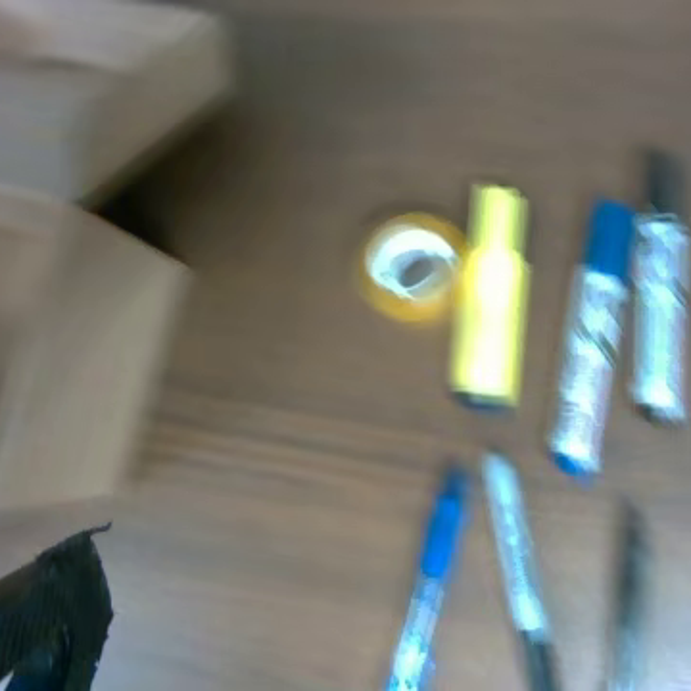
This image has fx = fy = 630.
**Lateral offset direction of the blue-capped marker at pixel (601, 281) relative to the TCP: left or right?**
Right.

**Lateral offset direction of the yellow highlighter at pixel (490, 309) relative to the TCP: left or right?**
Right.

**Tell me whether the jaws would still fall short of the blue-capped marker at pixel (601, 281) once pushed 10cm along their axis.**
Yes.

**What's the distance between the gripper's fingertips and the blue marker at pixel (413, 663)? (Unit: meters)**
About 0.256m.

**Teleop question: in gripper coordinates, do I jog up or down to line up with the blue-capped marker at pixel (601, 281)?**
Down.

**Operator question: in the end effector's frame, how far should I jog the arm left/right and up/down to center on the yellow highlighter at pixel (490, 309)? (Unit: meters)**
Right: 0.037m, then down: 0.046m.

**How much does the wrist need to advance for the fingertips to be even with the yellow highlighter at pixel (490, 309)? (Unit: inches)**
About 8.9in.

